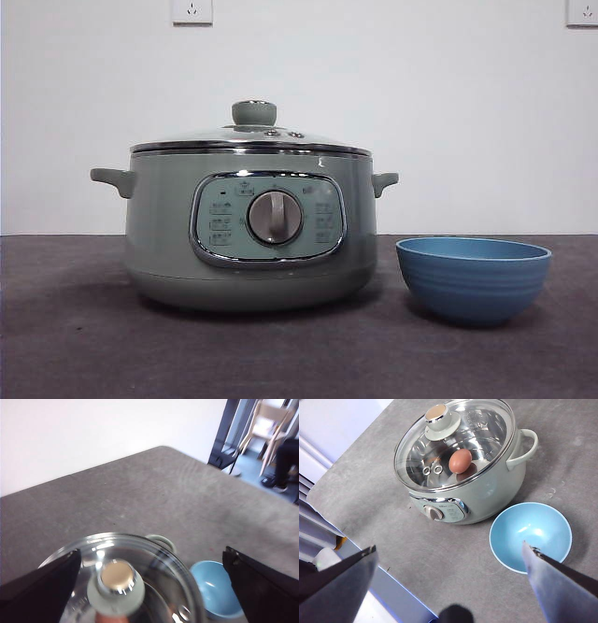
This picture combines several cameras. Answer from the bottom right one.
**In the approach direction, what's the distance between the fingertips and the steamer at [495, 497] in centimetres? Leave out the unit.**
23.2

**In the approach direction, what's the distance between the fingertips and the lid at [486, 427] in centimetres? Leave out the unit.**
34.4

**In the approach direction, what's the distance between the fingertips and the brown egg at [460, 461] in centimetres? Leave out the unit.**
31.7

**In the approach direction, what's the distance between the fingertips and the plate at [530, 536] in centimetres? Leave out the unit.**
21.0

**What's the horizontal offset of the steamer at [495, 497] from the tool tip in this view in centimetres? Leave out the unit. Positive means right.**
7.5

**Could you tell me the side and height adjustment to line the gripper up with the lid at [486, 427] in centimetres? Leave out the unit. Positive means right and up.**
6.9, 7.5

